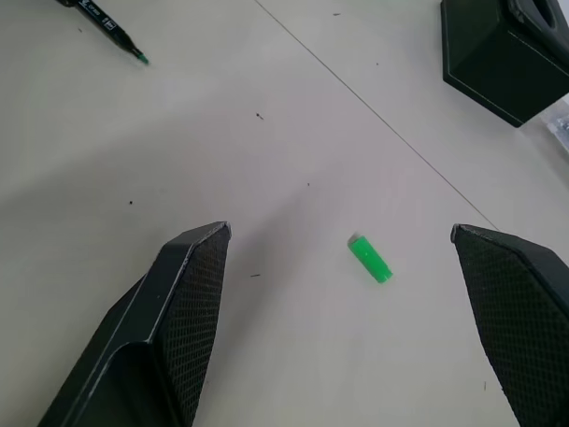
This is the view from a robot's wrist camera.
Relative to the camera, the cap near 369,258 sits at a depth of 8.7 in.
Relative to the camera, the point at 145,390 sits at a depth of 2.4 in.
The estimated depth of the point at 300,253 from the camera is 8.2 in.
Of the point at 159,70 and the point at 343,69, the more distant from the viewpoint is the point at 343,69.
Relative to the camera, the point at 207,350 sits at a depth of 3.2 in.
Along the camera's viewing axis, the point at 492,352 is 3.1 in out.
The depth of the point at 519,419 is 2.8 in.
